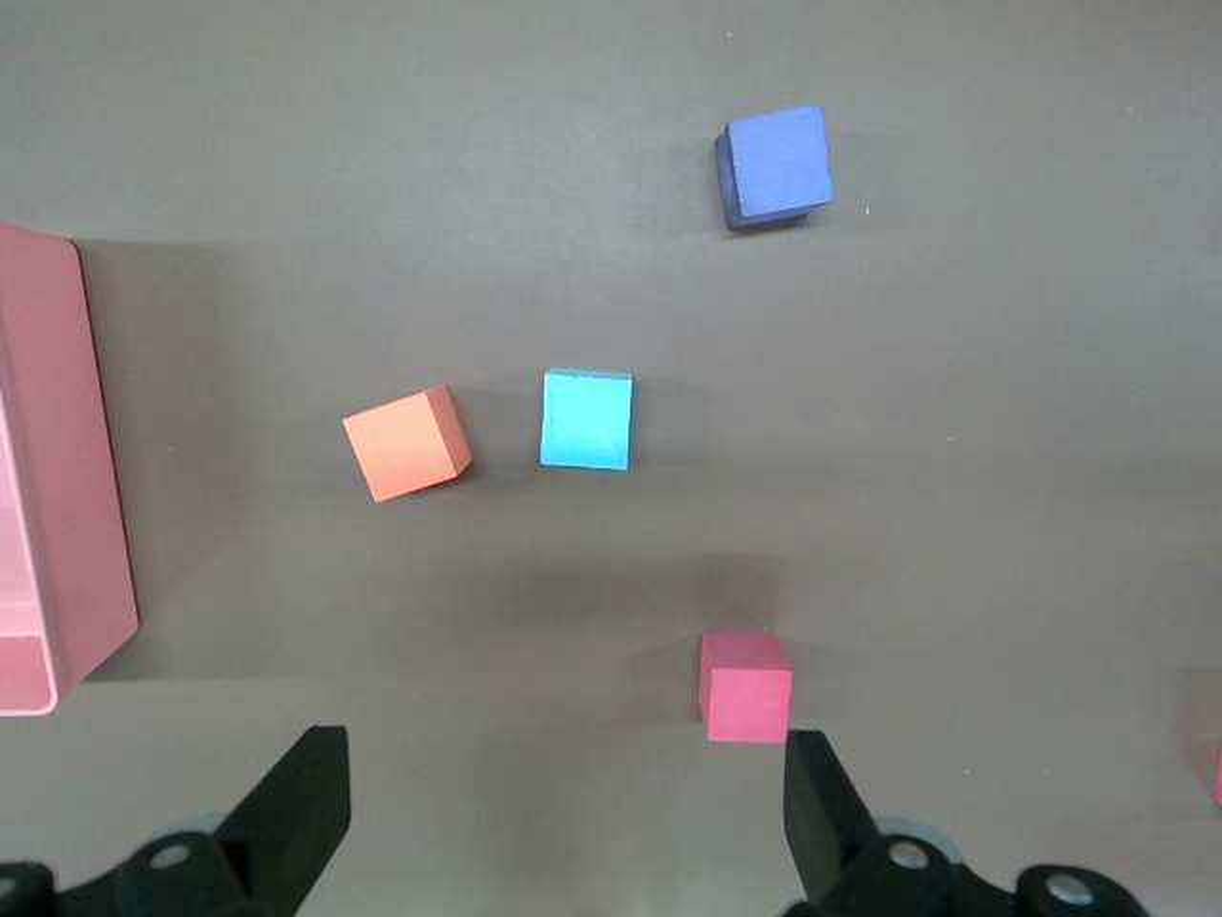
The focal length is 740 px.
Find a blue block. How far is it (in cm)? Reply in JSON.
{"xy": [587, 405], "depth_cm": 48.8}
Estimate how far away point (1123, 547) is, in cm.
57.6
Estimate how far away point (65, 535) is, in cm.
49.6
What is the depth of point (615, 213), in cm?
52.0
